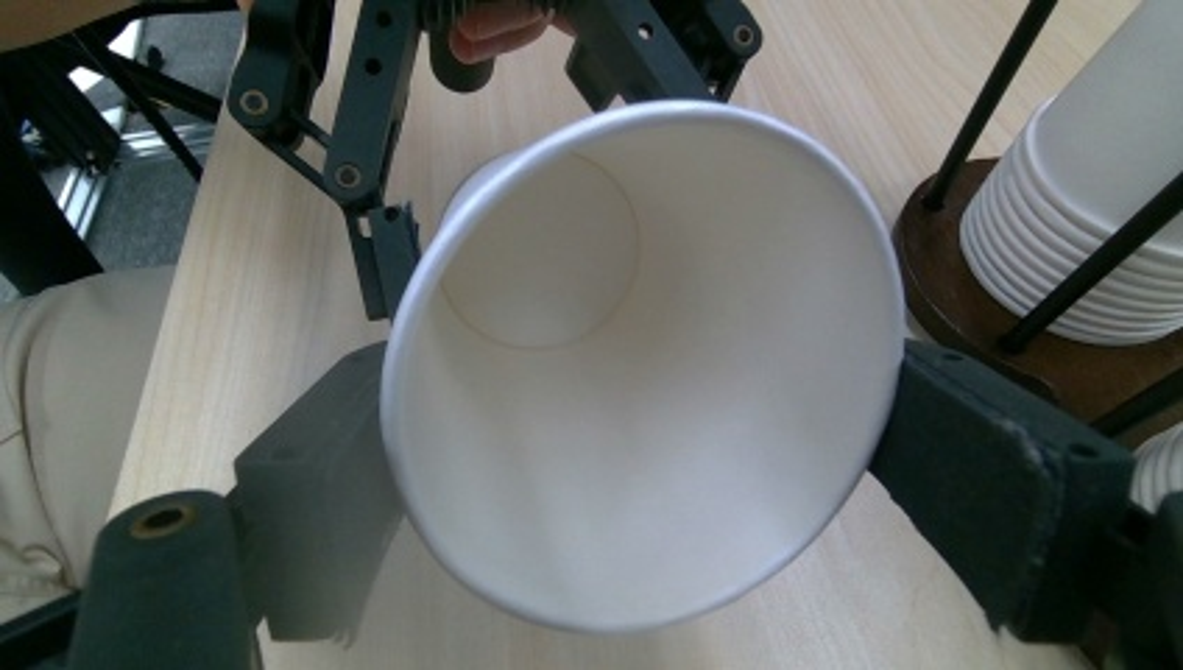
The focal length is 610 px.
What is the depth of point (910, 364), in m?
0.087
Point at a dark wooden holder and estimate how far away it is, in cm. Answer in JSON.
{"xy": [1086, 375], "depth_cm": 19.4}
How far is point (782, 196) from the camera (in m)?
0.086
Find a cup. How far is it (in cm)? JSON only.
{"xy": [645, 347], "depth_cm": 13.5}
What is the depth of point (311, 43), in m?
0.125
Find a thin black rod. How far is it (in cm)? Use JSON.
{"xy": [997, 87], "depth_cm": 19.0}
